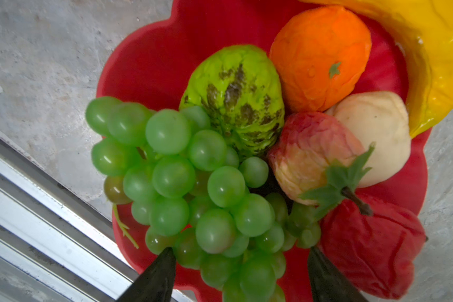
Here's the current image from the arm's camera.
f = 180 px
Which way the mottled green fruit located at (236, 96) moves to reach the banana located at (433, 55), left or right in the image: right.
As seen in the photo, from the red plate located at (149, 58) the gripper is off to the right.
In the camera's frame, moving the red plate located at (149, 58) to where the red stemmed fruit located at (379, 246) is takes 14.4 cm to the right, 10.9 cm down and 0.6 cm forward.
Sliding the red stemmed fruit located at (379, 246) over to the mottled green fruit located at (236, 96) would move it in the image in this vertical direction: up.
Sliding the banana located at (433, 55) over to the red stemmed fruit located at (379, 246) would move it in the image in this vertical direction: down.
